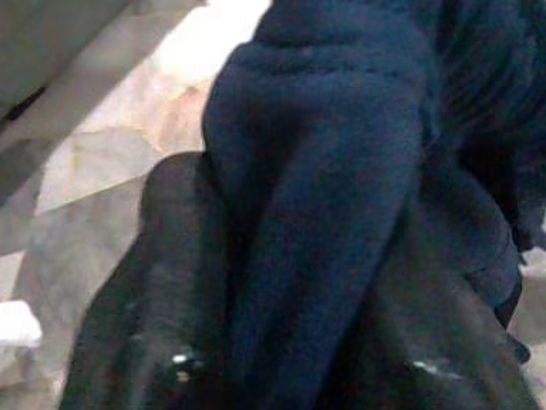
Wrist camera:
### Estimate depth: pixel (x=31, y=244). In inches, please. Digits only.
41.3

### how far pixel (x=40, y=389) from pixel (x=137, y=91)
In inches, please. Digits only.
21.4

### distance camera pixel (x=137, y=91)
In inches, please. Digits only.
39.9

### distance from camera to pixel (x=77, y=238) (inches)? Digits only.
39.9

